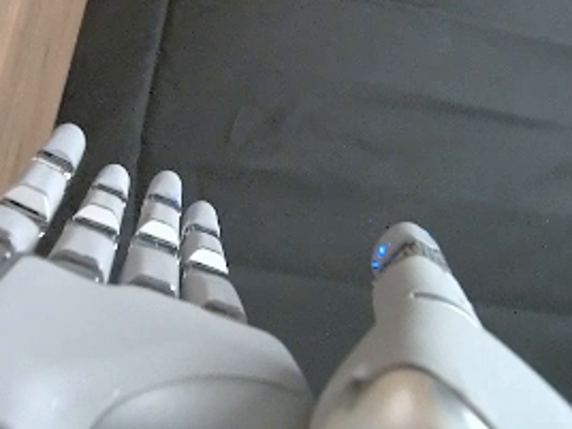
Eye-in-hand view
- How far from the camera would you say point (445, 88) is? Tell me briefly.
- 0.559 m.
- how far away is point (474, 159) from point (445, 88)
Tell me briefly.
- Around 0.080 m, point to point.
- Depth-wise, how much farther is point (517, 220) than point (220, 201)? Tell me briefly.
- Estimated 0.104 m.
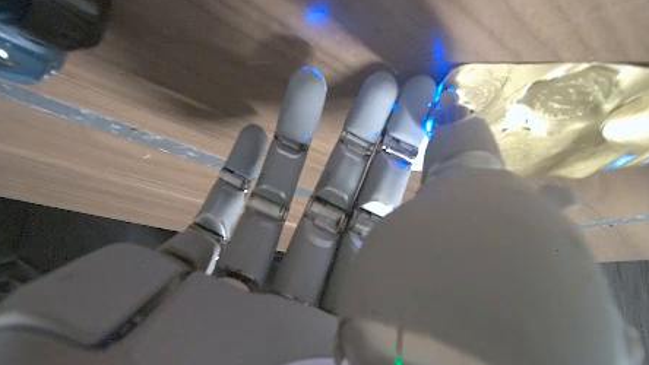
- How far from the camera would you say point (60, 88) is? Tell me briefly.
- 0.157 m.
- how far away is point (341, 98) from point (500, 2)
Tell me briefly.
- Around 0.067 m, point to point.
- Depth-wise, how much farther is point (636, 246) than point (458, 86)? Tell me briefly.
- Estimated 0.196 m.
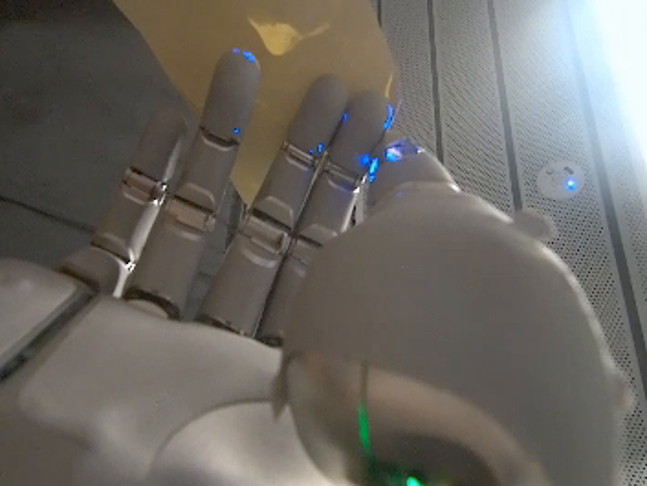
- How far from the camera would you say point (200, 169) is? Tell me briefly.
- 0.116 m.
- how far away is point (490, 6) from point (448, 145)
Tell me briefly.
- Around 0.536 m, point to point.
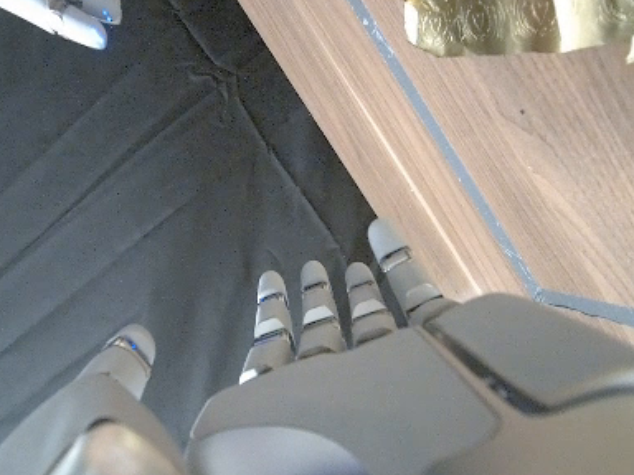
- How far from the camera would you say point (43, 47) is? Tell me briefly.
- 0.510 m.
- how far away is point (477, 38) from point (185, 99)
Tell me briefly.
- Around 0.448 m, point to point.
